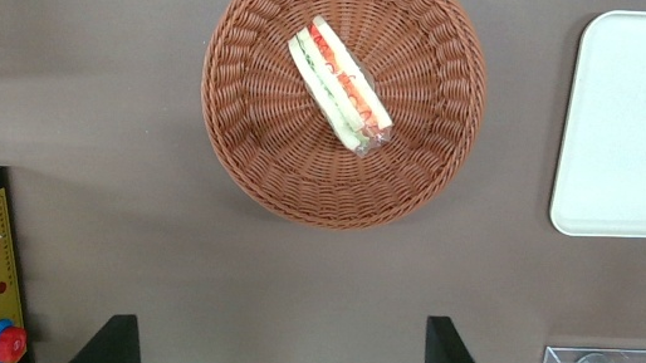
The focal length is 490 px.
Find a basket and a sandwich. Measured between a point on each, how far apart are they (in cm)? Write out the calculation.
Basket: pixel (257, 148), depth ≈ 55.8 cm
Sandwich: pixel (339, 86), depth ≈ 45.9 cm
Gap in the image plane ≈ 10.7 cm
Depth gap = 55.8 - 45.9 = 9.9 cm
Total distance = √(gap in the image plane² + depth gap²) = √(10.7² + 9.9²) = 14.6 cm
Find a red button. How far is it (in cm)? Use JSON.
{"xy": [10, 346], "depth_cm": 59.0}
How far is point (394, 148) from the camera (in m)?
0.565
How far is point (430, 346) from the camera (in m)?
0.139
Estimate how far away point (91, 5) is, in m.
0.529
